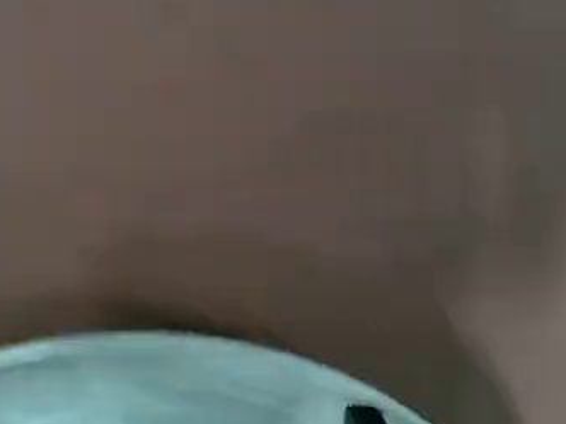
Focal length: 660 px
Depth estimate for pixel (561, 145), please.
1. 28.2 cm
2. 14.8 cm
2.
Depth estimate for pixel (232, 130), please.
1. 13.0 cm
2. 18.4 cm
1.
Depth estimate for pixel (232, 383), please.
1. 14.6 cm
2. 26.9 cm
1.
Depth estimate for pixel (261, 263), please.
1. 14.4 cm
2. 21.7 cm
1.
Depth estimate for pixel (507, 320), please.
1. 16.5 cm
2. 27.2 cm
1.
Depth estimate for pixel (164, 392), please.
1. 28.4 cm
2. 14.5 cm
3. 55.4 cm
2.
